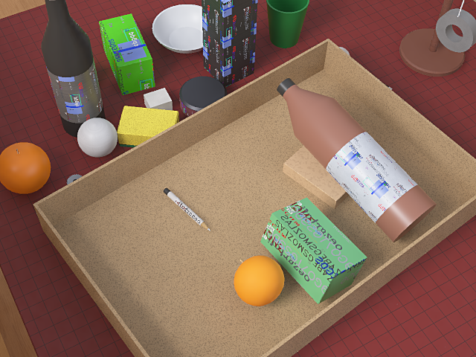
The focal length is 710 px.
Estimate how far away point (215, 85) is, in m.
1.271
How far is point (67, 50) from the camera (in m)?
1.081
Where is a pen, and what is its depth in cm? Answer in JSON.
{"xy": [185, 208], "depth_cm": 114.1}
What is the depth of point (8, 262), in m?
1.091
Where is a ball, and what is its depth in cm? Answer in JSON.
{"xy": [97, 137], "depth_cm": 116.4}
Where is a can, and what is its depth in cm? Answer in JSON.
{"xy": [200, 94], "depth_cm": 125.7}
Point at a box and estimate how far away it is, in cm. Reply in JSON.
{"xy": [314, 178], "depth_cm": 116.1}
